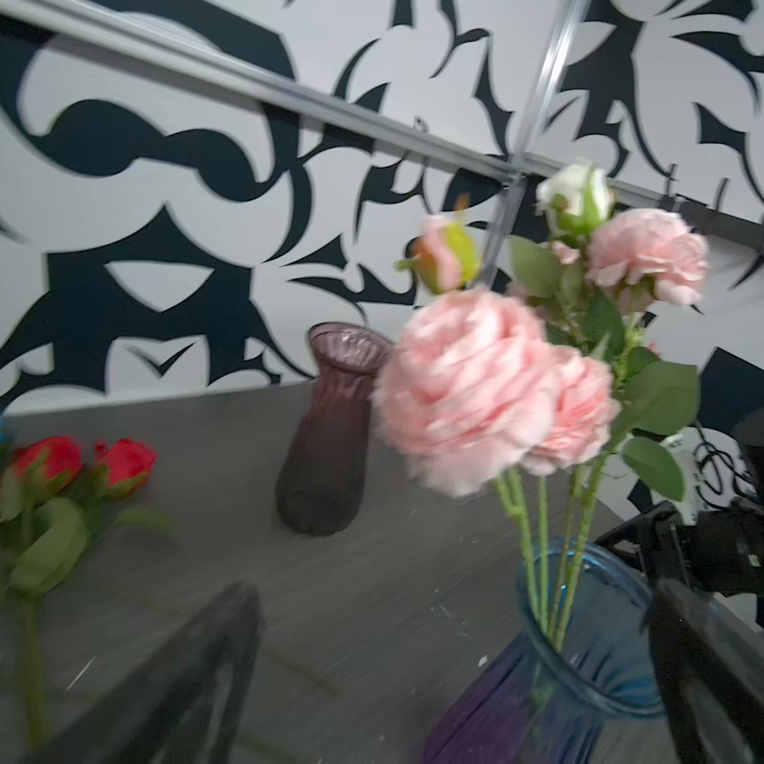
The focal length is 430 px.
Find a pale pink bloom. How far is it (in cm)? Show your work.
Pixel: (468, 391)
Edge pixels: (410, 321), (526, 452)
Span in the image = √((526 - 410)² + (452 - 321)²) = 175 px
Physical span ≈ 5.9 cm
Distance = focal length × physical span / span in the image = 430 × 5.9 / 175 = 14.5 cm
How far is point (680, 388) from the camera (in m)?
0.231
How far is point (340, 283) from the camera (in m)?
0.770
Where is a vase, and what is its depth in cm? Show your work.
Pixel: (320, 486)
Edge pixels: (310, 533), (353, 325)
Span in the image = √((353 - 310)² + (533 - 325)²) = 212 px
Physical span ≈ 22.8 cm
Distance = focal length × physical span / span in the image = 430 × 22.8 / 212 = 46.2 cm
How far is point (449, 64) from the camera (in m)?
0.701
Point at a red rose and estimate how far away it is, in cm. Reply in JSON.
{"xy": [129, 457], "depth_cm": 44.9}
